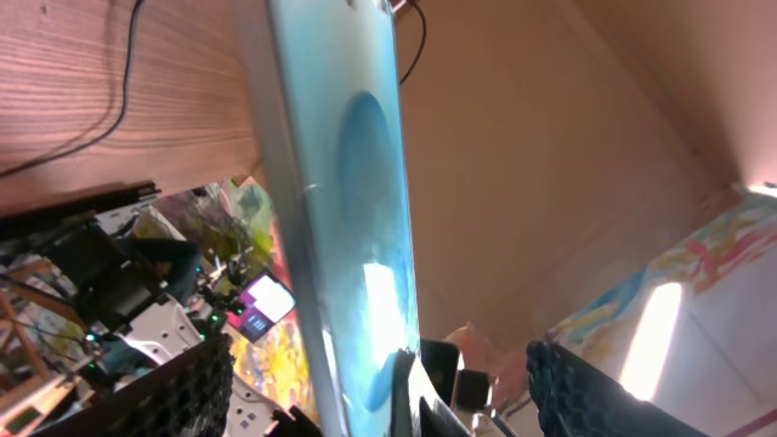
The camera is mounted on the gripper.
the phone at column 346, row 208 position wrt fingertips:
Left by 0.9 cm, then up by 3.5 cm, then forward by 1.2 cm.
